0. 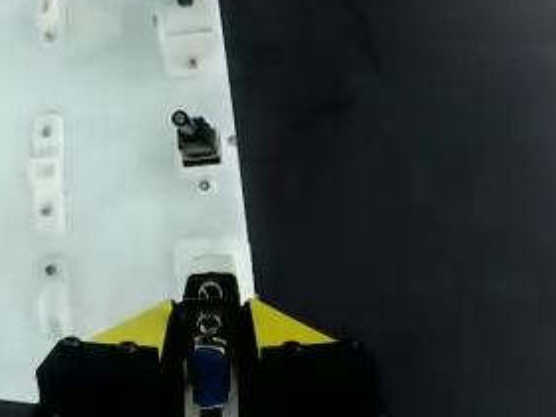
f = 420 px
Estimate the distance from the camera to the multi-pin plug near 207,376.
90 mm
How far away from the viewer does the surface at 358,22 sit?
225 mm
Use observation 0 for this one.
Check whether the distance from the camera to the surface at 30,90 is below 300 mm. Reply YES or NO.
YES
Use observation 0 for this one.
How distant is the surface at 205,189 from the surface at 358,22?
132 mm
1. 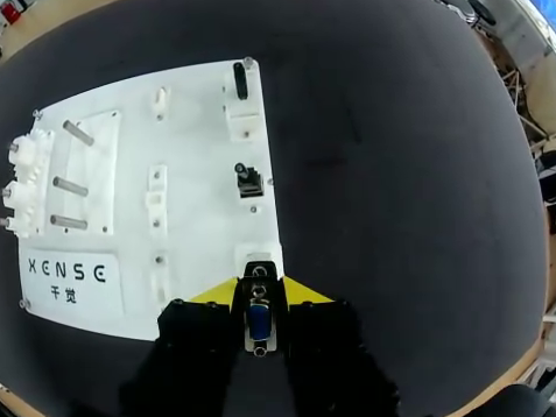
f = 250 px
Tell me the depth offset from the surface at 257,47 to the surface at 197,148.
-31 mm
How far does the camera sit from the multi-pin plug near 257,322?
89 mm
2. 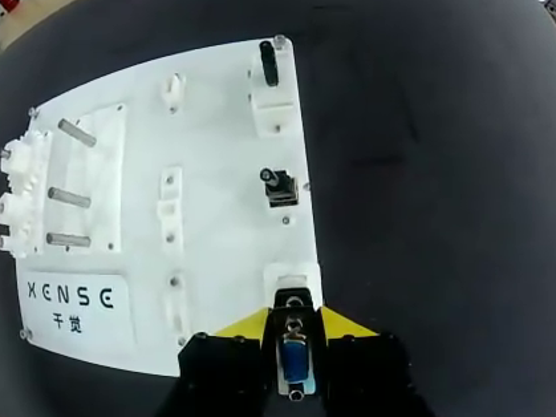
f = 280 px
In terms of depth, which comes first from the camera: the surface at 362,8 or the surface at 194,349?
the surface at 194,349
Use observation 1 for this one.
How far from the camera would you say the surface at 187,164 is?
191 mm
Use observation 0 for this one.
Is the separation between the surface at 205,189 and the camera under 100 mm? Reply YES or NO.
NO
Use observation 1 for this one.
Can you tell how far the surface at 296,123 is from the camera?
212 mm
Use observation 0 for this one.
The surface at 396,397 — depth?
206 mm
